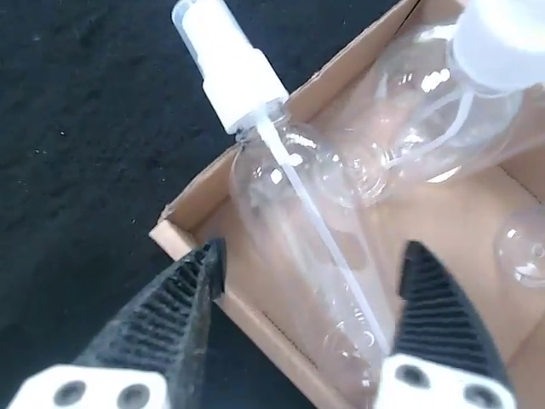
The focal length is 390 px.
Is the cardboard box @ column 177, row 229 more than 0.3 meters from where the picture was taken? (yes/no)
No

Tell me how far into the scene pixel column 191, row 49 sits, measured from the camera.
Around 0.127 meters.

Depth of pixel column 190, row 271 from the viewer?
The camera is 0.112 meters from pixel column 190, row 271.

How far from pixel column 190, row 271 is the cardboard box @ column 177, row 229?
About 0.033 meters apart.

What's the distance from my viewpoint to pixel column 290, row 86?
0.194 meters, roughly.

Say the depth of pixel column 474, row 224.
Around 0.186 meters.

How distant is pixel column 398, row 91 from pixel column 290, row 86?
Somewhere around 0.052 meters.

